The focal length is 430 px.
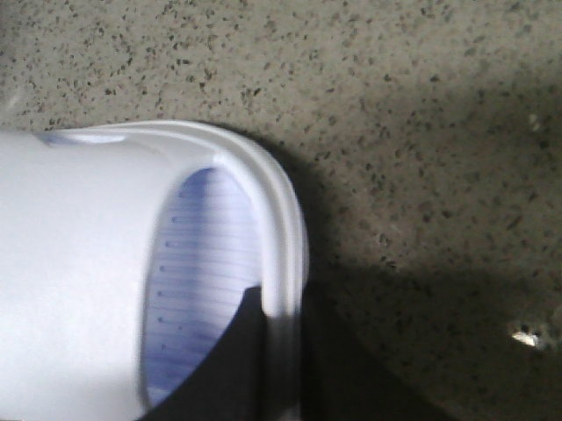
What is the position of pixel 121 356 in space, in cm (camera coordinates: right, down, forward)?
(-4.7, 4.5, 12.6)

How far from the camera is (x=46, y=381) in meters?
0.133

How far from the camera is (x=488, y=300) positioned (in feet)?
0.387

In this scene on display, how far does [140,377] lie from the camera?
125 millimetres

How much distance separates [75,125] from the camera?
0.181 metres

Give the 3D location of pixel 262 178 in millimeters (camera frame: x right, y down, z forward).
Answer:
(-6, -7, 122)

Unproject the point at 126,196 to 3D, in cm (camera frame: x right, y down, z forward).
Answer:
(-5.0, -0.1, 13.6)

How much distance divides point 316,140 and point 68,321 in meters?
0.095

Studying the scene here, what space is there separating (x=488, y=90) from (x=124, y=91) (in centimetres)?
13.3

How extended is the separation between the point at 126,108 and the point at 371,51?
9.8 cm

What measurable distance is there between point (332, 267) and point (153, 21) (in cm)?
12.0

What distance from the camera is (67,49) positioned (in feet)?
0.616

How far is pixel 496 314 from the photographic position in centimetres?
11.7

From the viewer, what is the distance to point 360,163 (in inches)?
5.32

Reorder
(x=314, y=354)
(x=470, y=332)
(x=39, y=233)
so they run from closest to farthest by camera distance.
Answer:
(x=314, y=354), (x=470, y=332), (x=39, y=233)

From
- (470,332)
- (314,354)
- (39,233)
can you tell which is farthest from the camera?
(39,233)

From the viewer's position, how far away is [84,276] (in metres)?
0.133

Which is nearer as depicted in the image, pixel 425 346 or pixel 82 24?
pixel 425 346

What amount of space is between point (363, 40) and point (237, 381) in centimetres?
11.1

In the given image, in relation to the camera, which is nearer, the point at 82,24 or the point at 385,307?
the point at 385,307

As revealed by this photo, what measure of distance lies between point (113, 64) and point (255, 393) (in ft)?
0.503

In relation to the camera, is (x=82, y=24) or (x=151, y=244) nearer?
(x=151, y=244)

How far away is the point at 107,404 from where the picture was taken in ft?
0.416
